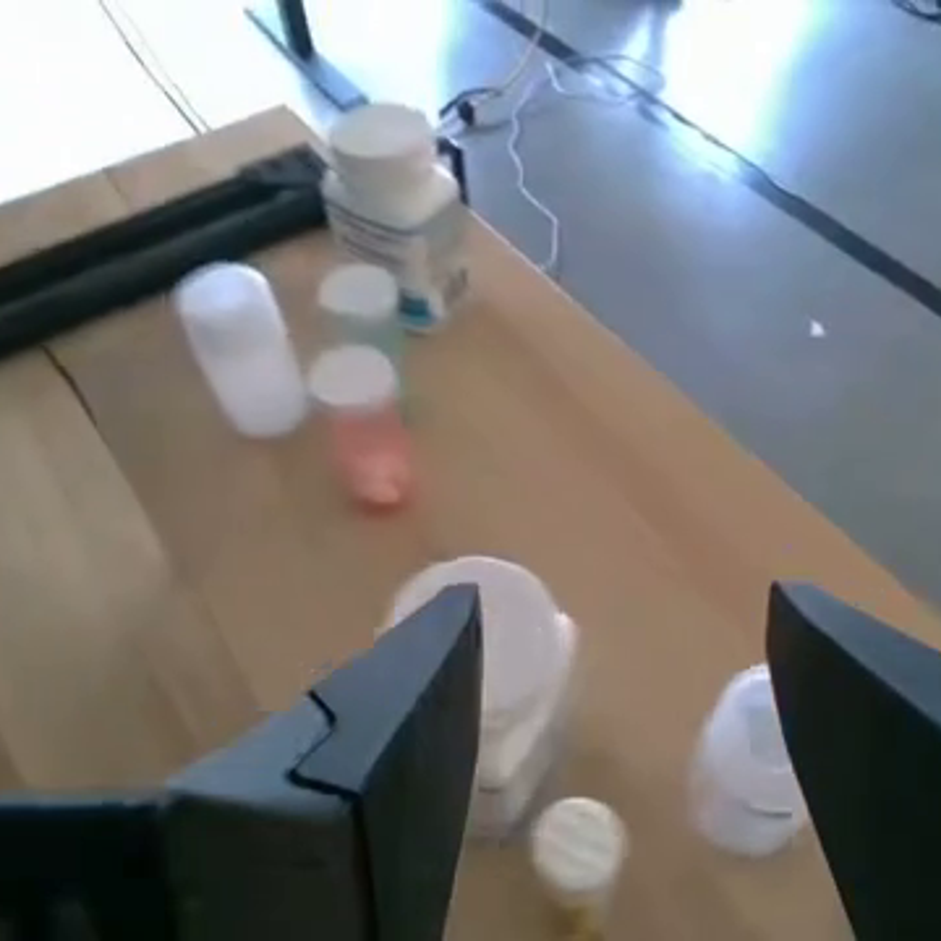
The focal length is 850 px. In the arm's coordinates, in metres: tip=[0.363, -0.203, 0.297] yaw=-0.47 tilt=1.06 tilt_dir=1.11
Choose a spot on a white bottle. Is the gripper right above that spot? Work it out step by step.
White bottle: at (223, 296)
Going straight down, the gripper lands at: (615, 828)
Gap right in the picture: about -0.128 m
Gap up in the picture: about 0.177 m
Picture right, in the arm's axes = (cos(yaw), sin(yaw)) = (cos(-0.47), sin(-0.47)) = (0.892, -0.453)
Picture up, in the arm's axes = (-sin(yaw), cos(yaw)) = (0.453, 0.892)
Move = gap right * picture right + gap up * picture up = -0.128 * (0.892, -0.453) + 0.177 * (0.453, 0.892) = (-0.034, 0.216) m
Target = tip + move = (0.363, -0.203) + (-0.034, 0.216) = (0.329, 0.013) m
Length of the move = sqrt((-0.034)^2 + 0.216^2) = 0.219 m
Lined up (within 0.02 m)? 0.219 >= 0.02, so no
